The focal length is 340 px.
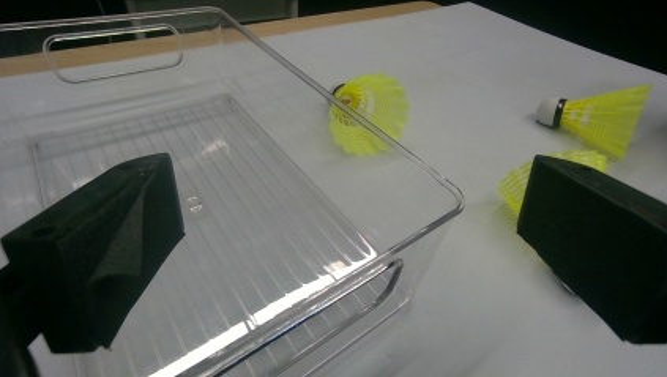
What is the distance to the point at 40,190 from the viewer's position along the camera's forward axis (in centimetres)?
22.0

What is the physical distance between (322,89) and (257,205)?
8.8 cm

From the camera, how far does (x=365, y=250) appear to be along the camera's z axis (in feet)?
0.690

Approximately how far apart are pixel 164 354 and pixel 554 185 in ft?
0.553

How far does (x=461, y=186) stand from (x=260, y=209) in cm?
15.0

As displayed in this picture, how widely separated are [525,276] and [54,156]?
328 mm

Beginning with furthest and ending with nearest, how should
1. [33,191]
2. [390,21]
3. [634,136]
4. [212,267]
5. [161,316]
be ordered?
1. [390,21]
2. [634,136]
3. [33,191]
4. [212,267]
5. [161,316]

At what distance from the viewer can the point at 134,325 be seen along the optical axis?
0.164m

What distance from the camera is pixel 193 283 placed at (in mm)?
183

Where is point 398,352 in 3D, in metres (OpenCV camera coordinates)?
(0.032, 0.080, 0.167)

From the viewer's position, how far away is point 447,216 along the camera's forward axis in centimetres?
12.7

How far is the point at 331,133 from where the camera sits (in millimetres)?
209

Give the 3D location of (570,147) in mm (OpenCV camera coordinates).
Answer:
(222, -39, 319)

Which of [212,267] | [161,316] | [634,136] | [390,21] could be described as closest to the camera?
[161,316]

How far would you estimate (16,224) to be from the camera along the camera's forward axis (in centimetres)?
19.9

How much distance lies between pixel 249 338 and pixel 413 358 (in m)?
0.103

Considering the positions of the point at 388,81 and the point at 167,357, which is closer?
the point at 167,357

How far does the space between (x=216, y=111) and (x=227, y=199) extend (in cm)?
11.2

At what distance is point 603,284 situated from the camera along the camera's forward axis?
0.069m

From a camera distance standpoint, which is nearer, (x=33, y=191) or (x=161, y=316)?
(x=161, y=316)

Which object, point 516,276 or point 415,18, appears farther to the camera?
point 415,18

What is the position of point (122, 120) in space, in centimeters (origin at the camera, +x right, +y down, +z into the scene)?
(-17.4, -5.6, 28.1)

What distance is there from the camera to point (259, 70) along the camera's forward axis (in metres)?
0.244
